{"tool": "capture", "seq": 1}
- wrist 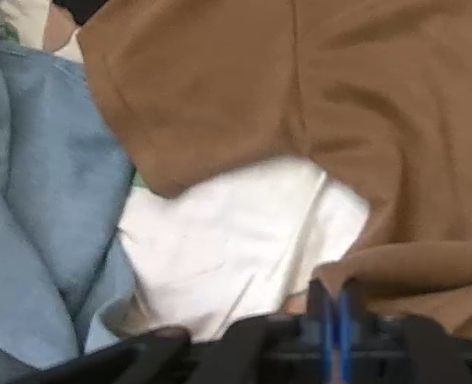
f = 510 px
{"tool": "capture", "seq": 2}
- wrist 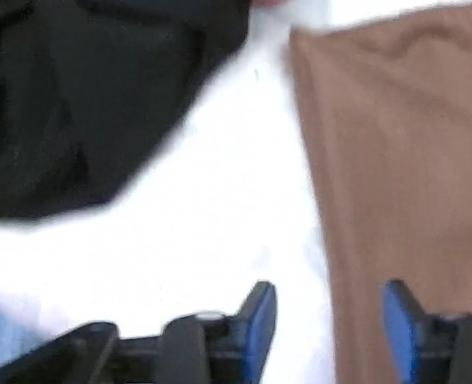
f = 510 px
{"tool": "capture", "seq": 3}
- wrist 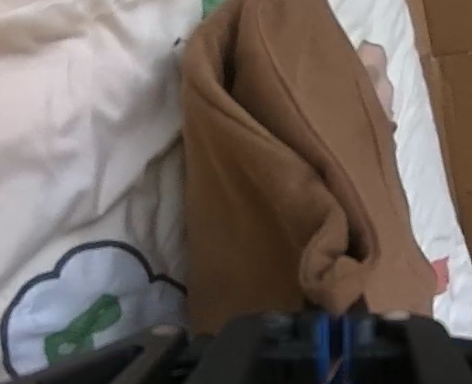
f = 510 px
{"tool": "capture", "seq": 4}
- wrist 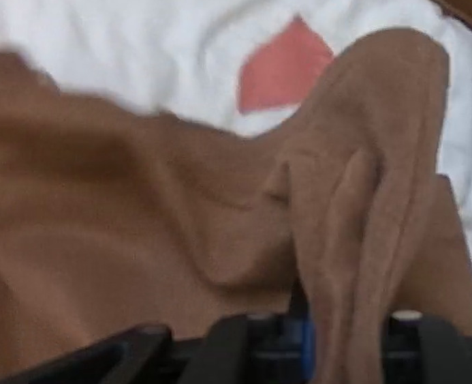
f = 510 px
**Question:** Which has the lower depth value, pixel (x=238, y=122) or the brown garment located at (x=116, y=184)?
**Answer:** the brown garment located at (x=116, y=184)

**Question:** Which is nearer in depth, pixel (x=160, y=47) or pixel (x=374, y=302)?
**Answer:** pixel (x=374, y=302)

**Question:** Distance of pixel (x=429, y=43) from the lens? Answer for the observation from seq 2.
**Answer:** roughly 28.8 cm

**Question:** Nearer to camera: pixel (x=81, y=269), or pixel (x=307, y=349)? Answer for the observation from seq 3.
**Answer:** pixel (x=307, y=349)

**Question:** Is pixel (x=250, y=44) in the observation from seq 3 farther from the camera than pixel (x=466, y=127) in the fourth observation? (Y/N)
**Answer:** N

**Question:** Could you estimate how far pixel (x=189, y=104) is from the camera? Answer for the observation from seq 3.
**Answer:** roughly 19.1 cm

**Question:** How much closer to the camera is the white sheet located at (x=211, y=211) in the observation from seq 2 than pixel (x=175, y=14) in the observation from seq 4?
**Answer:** 4.6 cm

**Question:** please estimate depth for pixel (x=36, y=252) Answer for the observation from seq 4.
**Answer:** roughly 20.9 cm

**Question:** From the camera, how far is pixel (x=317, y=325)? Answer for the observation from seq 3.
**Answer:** roughly 10.3 cm

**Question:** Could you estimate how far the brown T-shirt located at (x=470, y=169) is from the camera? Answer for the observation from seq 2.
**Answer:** roughly 24.5 cm

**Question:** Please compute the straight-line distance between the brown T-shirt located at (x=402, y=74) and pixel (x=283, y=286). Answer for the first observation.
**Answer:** roughly 16.7 cm

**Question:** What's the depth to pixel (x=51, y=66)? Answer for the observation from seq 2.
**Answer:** roughly 24.4 cm

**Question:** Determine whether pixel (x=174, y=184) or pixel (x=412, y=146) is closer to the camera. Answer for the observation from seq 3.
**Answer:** pixel (x=174, y=184)

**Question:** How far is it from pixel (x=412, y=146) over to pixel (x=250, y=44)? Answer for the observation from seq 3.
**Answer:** roughly 38.5 cm

